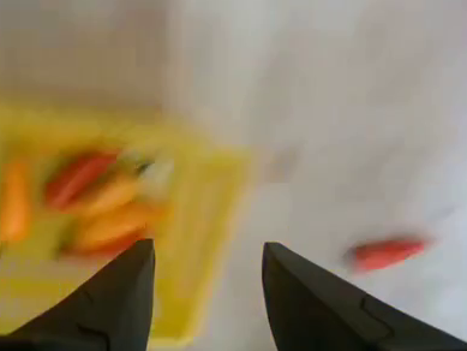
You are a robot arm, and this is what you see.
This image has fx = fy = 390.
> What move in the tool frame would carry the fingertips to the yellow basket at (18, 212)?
Left by 89 millimetres, down by 23 millimetres, forward by 80 millimetres
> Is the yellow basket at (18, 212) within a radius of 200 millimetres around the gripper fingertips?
Yes
